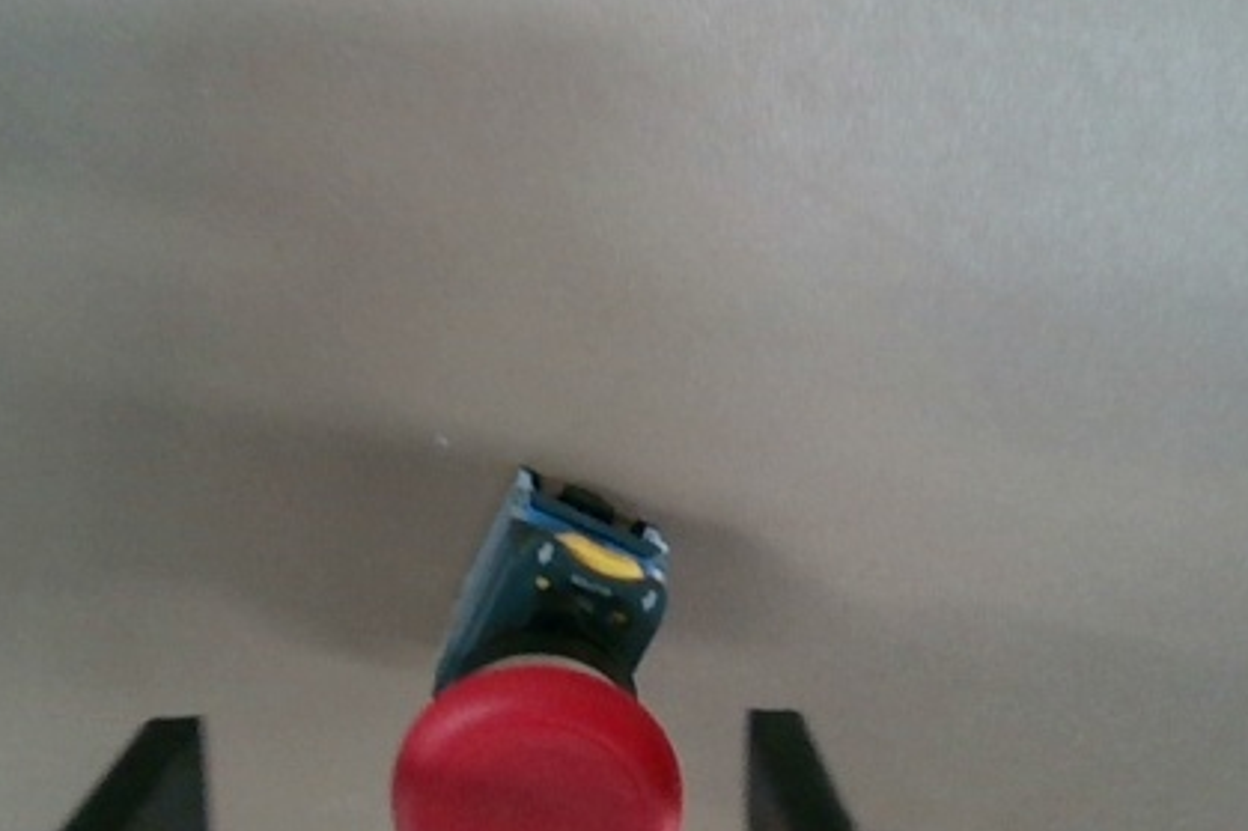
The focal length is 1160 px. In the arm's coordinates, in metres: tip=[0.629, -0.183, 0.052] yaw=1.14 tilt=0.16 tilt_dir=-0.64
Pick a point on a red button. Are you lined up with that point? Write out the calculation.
Red button: pixel (537, 802)
Spot straight below the gripper: (478, 759)
Gap right in the image ≈ 0.010 m
Gap up in the image ≈ 0.003 m
Image right, in the arm's axes = (cos(yaw), sin(yaw)) = (cos(1.14), sin(1.14)) = (0.418, 0.909)
Image up, in the arm's axes = (-sin(yaw), cos(yaw)) = (-0.909, 0.418)
Move = gap right × image right + gap up × image up = 0.010 × (0.418, 0.909) + 0.003 × (-0.909, 0.418) = (0.001, 0.010) m
Goal = tip + move = (0.629, -0.183) + (0.001, 0.010) = (0.630, -0.173) m
Length of the move = √(0.001² + 0.010²) = 0.010 m
Lined up (within 0.02 m)? 0.010 < 0.02, so yes
